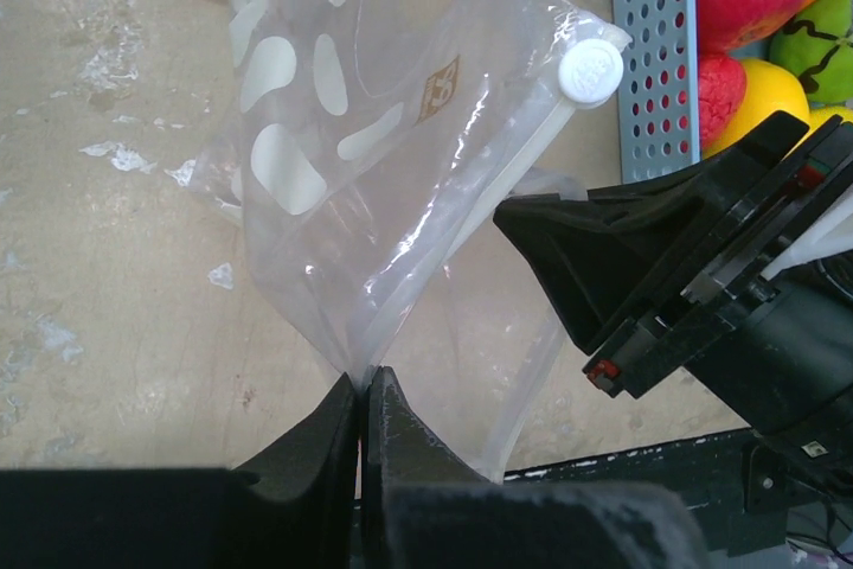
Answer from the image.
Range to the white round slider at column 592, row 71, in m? It's about 0.125 m away.
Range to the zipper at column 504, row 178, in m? It's about 0.137 m away.
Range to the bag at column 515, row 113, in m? It's about 0.131 m away.
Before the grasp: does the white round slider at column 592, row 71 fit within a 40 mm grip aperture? Yes
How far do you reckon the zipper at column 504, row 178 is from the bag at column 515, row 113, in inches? Close to 0.7 in.
